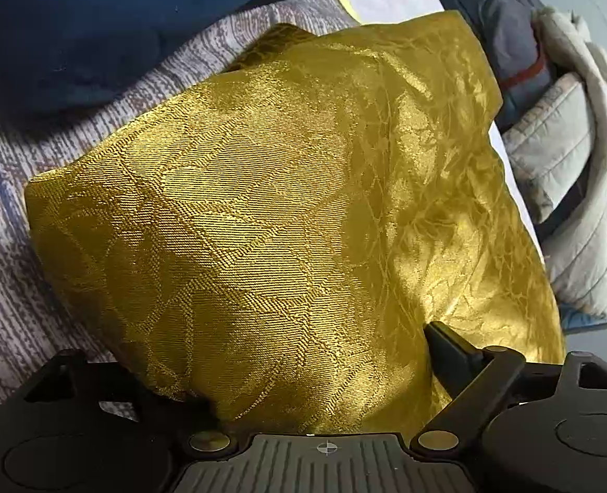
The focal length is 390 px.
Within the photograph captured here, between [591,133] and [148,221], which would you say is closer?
[148,221]

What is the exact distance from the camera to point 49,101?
0.318 feet

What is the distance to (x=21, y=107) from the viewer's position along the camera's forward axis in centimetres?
9.6

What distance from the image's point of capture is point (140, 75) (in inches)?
4.80

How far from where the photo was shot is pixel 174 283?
0.07 meters

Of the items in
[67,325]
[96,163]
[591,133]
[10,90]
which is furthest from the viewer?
[591,133]

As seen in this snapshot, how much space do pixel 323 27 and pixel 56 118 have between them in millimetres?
168

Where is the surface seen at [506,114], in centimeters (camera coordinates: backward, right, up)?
(-60.1, 36.2, 23.6)

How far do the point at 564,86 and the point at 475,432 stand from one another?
692 mm

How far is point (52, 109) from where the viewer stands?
10.0 centimetres

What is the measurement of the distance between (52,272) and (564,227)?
665 mm

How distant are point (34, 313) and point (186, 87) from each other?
11.1 cm

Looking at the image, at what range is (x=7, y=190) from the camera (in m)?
0.10

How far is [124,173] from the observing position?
71 millimetres

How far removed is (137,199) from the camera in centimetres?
7.1

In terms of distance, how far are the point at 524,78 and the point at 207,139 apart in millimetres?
702

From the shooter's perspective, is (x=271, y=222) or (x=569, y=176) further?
(x=569, y=176)

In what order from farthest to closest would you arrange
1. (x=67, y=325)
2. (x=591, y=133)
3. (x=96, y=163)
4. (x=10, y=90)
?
(x=591, y=133) → (x=67, y=325) → (x=10, y=90) → (x=96, y=163)

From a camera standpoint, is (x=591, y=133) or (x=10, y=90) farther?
(x=591, y=133)

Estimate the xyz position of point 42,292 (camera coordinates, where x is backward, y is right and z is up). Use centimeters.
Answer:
(-11.1, -9.0, -1.6)

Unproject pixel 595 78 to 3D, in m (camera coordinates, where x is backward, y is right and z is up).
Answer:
(-0.495, 0.512, 0.294)

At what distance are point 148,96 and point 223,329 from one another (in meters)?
0.11

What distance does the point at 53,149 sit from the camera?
11.5cm
